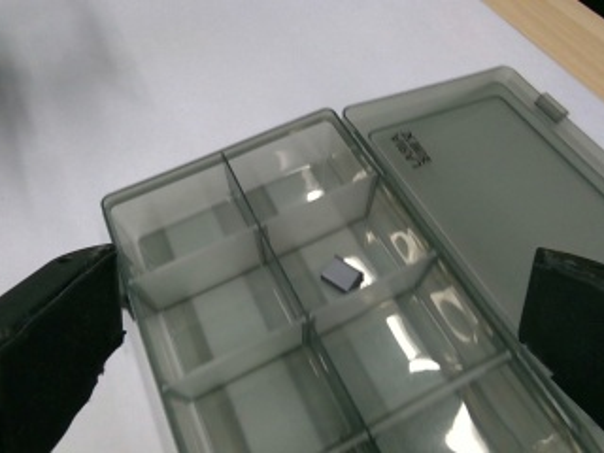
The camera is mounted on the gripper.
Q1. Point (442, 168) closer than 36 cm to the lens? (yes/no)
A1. yes

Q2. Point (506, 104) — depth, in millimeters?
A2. It's about 272 mm away.

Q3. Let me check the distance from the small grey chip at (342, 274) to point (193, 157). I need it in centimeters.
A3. I get 12 cm.

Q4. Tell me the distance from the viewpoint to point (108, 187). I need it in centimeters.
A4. Approximately 25 cm.

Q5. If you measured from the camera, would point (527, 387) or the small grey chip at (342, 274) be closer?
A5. I'd say point (527, 387).

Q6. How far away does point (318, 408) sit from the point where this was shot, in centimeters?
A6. It's about 19 cm away.

